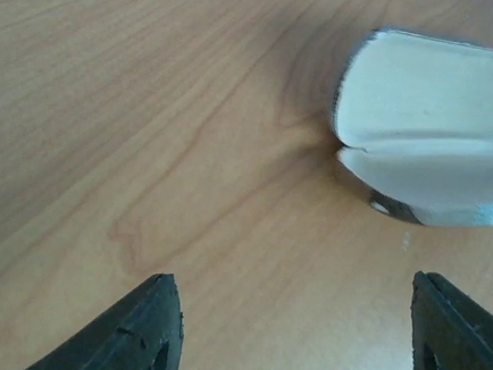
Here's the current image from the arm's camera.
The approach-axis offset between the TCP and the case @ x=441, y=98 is 16 cm.
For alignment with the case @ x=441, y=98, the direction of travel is right.
